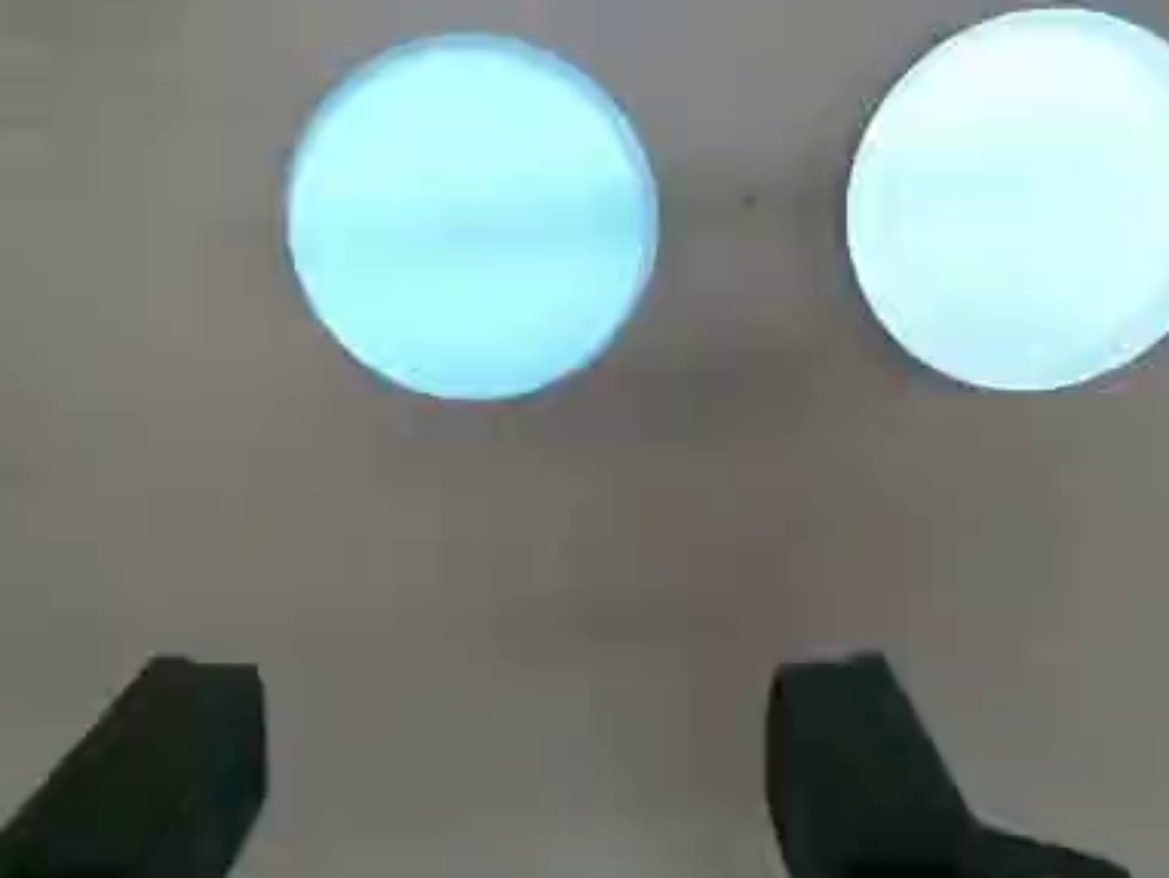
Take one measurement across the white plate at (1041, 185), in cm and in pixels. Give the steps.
Real span ≈ 18.3 cm
Edges: (1041, 10), (1041, 388)
Span in the image = 388 - 10 = 378 px
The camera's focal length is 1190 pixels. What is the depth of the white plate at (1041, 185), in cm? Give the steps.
Depth = focal length * real span / span in the image = 1190 * 18.3 / 378 = 57.6 cm
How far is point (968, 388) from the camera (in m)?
0.605
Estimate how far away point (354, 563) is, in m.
0.634
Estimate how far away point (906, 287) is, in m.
0.586
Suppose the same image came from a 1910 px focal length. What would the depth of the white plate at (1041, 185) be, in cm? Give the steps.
Depth = focal length * real span / span in the image = 1910 * 18.3 / 378 = 92.5 cm
